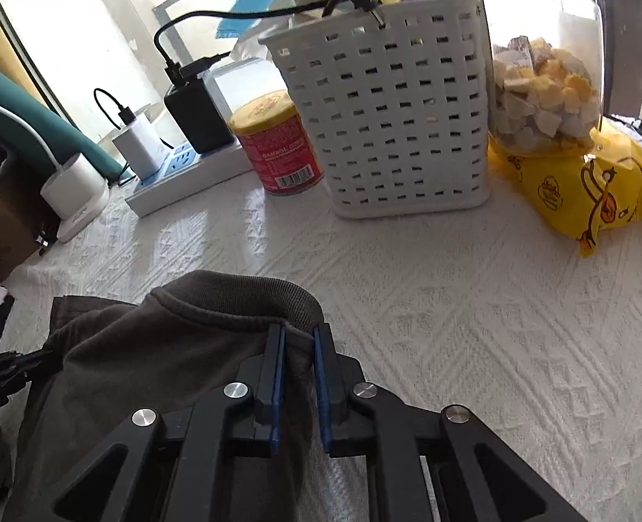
Query: Camera distance of pixel <175, 373>? Measure in mm. Tell me briefly.
Result: 123 millimetres from the camera.
Query: depth of pixel <419, 111>
Measure in mm. Answer in a sentence.
Result: The depth is 116 millimetres.
Query: Tell me the distance from the viewpoint to pixel <485, 241>. Measure in mm. Tell me briefly.
Result: Roughly 141 millimetres from the viewpoint.
